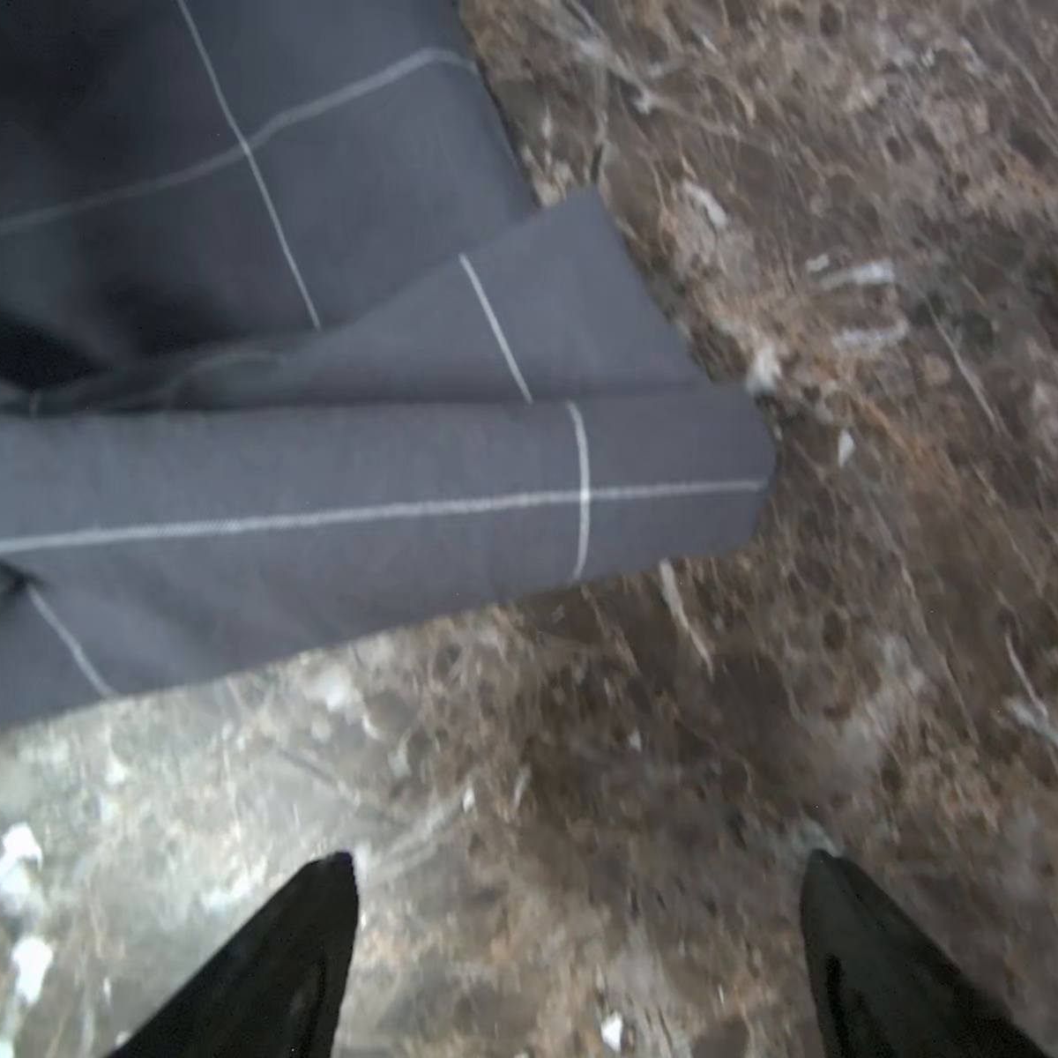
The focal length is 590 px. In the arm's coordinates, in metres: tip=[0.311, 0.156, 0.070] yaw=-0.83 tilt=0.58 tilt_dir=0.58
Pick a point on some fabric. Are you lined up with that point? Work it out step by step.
Fabric: pixel (200, 167)
Spot straight below the gripper: (551, 777)
Error right in the image: about -0.088 m
Error up in the image: about 0.140 m
Image right, in the arm's axes = (cos(yaw), sin(yaw)) = (cos(-0.83), sin(-0.83)) = (0.675, -0.738)
Image up, in the arm's axes = (-sin(yaw), cos(yaw)) = (0.738, 0.675)
Move = error right * image right + error up * image up = -0.088 * (0.675, -0.738) + 0.140 * (0.738, 0.675) = (0.044, 0.159) m
Goal = tip + move = (0.311, 0.156) + (0.044, 0.159) = (0.355, 0.315) m
Distance to move = sqrt(0.044^2 + 0.159^2) = 0.165 m
Lined up (within 0.02 m)? 0.165 >= 0.02, so no
